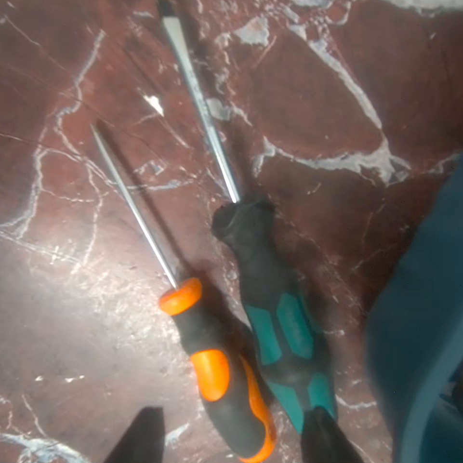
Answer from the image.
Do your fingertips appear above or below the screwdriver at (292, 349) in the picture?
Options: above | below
below
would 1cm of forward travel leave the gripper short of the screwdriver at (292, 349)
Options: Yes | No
Yes
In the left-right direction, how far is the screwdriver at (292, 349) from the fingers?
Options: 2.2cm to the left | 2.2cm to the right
2.2cm to the right
